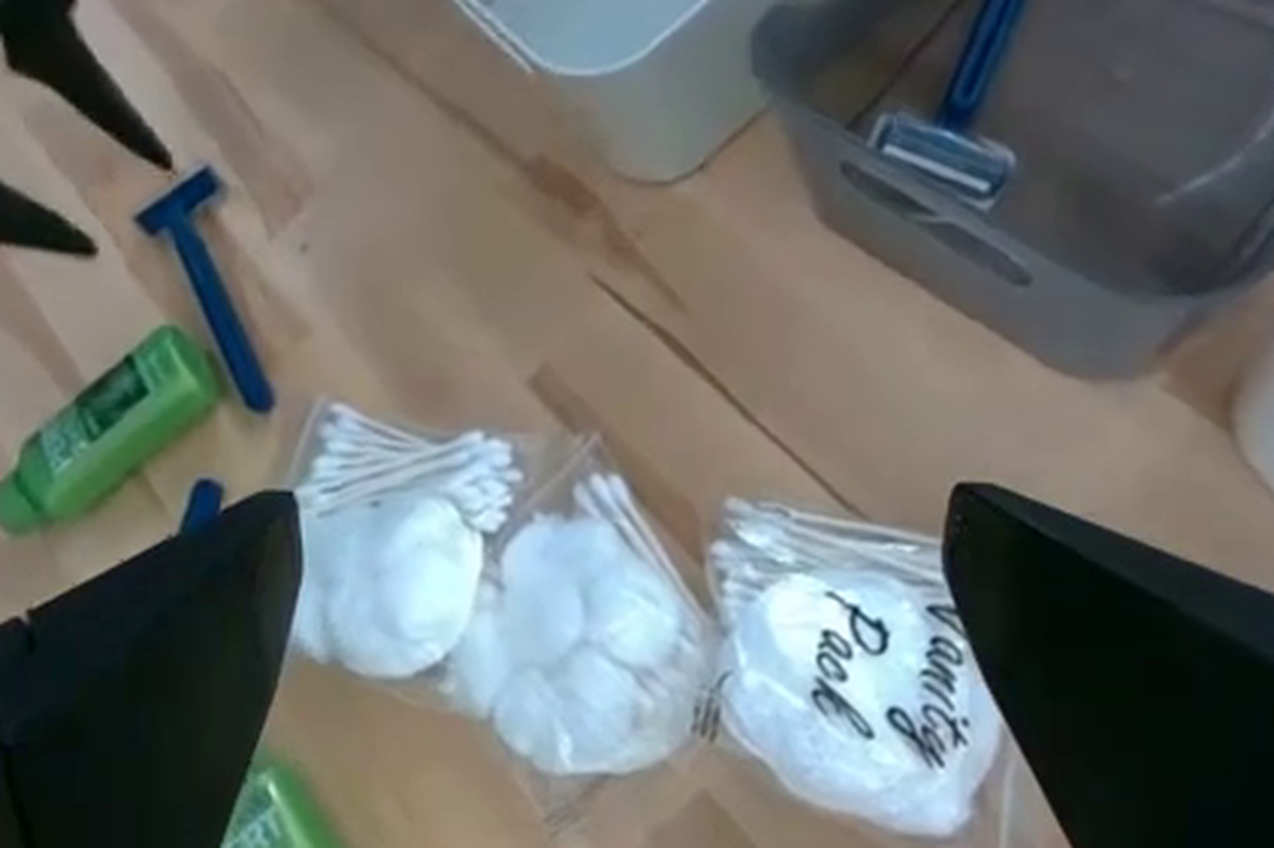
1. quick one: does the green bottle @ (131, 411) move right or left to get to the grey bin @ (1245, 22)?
Right
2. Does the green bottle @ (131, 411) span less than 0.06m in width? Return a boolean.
True
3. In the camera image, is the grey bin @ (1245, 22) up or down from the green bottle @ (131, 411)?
Up
